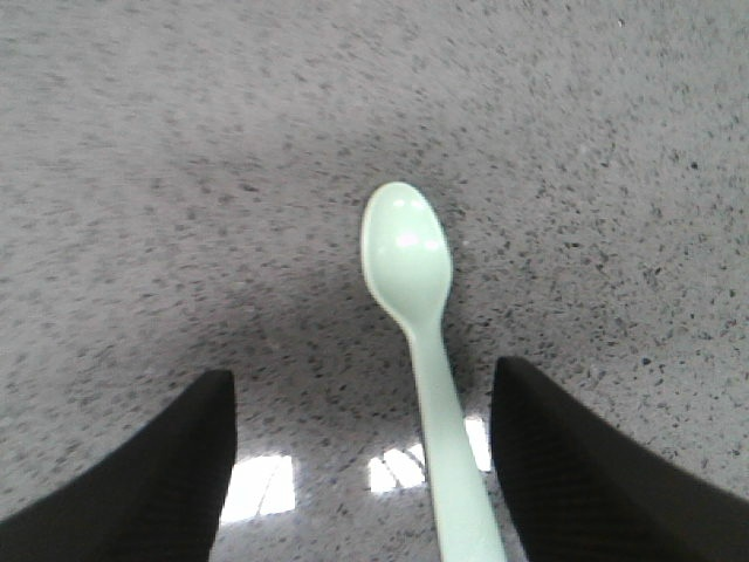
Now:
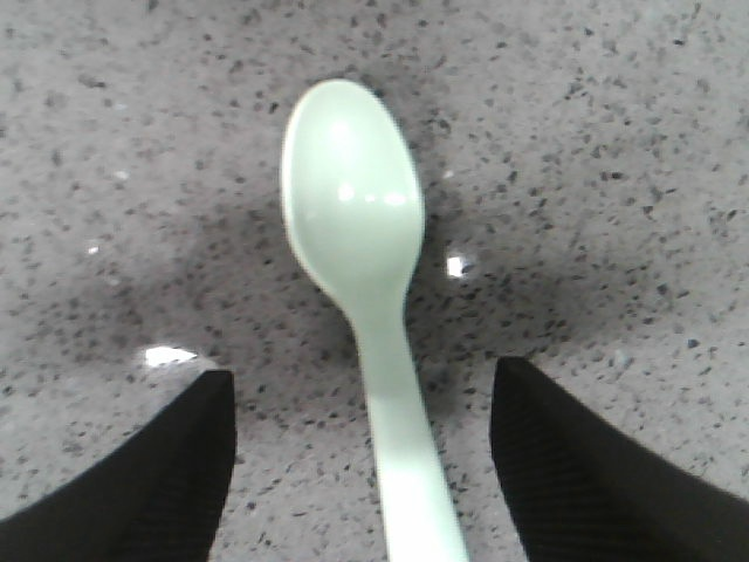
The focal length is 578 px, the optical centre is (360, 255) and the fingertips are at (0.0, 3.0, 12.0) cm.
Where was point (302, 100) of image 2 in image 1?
[374, 194]
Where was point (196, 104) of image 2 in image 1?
[309, 201]
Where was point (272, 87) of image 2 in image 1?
[354, 190]
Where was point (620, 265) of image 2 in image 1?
[586, 304]
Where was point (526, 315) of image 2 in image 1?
[524, 338]
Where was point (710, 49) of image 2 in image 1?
[625, 169]
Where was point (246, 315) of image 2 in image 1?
[334, 334]
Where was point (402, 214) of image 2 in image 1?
[437, 261]
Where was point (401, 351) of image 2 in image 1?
[440, 352]
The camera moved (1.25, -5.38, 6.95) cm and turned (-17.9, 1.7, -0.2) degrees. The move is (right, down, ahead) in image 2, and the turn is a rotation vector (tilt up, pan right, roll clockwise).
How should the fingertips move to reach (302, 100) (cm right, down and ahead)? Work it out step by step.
Match in image 1: (374, 194)
Lens distortion: small
Corrected for the turn = (374, 194) rotated by (17.9, -1.7, 0.2) degrees = (358, -1)
Parallax in y = -1 − 100 = -101 px
Pixels from centre = -1 − 255 = -256 px
Depth = (focal length × move down − pixels from centre × move ahead) / parallax = (578 × (-5.38) − (-256) × 6.95) / (-101) = (-3109.64 − (-1779.2)) / (-101) = -1330.44 / (-101) = 13.2 cm
Right of the camera = (x − centre x) × depth / focal length = (302 − 360) × 13.2 / 578 = -1.3 cm
Down from the camera = (y − centre y) × depth / focal length = (100 − 255) × 13.2 / 578 = -3.5 cm
From the fingertips = (right, down, depth) − fingertips = (-1.3, -3.5, 13.2) − (0.0, 3.0, 12.0) = (-1.3, -6.5, 1.2) cm
Would closing now pinch that exact spot? no
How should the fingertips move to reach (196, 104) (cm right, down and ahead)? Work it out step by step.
Match in image 1: (309, 201)
Lens distortion: small
Corrected for the turn = (309, 201) rotated by (17.9, -1.7, 0.2) degrees = (287, 6)
Parallax in y = 6 − 104 = -98 px
Pixels from centre = 6 − 255 = -249 px
Depth = (focal length × move down − pixels from centre × move ahead) / parallax = (578 × (-5.38) − (-249) × 6.95) / (-98) = (-3109.64 − (-1730.55)) / (-98) = -1379.09 / (-98) = 14.1 cm
Right of the camera = (x − centre x) × depth / focal length = (196 − 360) × 14.1 / 578 = -4.0 cm
Down from the camera = (y − centre y) × depth / focal length = (104 − 255) × 14.1 / 578 = -3.7 cm
From the fingertips = (right, down, depth) − fingertips = (-4.0, -3.7, 14.1) − (0.0, 3.0, 12.0) = (-4.0, -6.7, 2.1) cm
Would closing now pinch that exact spot? no
